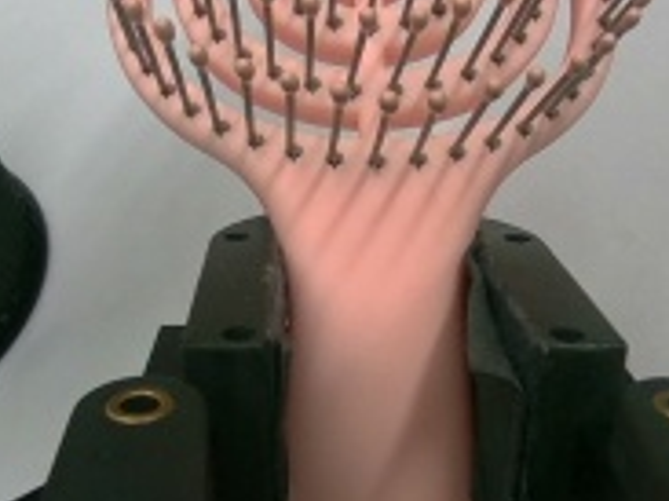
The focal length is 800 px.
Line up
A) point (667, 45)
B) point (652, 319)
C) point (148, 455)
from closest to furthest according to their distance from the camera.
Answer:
1. point (148, 455)
2. point (652, 319)
3. point (667, 45)

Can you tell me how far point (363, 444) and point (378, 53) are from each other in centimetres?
4.4

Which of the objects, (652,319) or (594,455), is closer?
(594,455)

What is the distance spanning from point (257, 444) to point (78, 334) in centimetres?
12.5

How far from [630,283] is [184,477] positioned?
0.134 m

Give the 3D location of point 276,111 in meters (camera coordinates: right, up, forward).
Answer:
(-0.006, 0.015, 0.089)

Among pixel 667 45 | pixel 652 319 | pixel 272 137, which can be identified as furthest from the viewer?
pixel 667 45

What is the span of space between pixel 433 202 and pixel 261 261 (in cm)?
2.1

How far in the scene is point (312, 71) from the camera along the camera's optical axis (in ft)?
0.288

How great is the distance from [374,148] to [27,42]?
0.199 metres

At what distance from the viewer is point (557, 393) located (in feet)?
0.235

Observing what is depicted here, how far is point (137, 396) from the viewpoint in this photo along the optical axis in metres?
0.073

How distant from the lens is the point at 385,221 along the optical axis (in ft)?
0.296

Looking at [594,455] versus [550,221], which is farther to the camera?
[550,221]

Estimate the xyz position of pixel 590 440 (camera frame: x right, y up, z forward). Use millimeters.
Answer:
(24, -18, 72)

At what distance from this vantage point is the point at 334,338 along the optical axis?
0.090m

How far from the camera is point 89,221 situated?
0.208m

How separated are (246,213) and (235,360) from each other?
5.00 inches

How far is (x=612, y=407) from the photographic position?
72mm

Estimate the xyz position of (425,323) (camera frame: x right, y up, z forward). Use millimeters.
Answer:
(10, -8, 88)

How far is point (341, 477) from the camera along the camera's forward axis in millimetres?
87

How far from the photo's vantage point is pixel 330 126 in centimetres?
8.9

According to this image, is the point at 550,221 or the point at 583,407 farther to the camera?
the point at 550,221
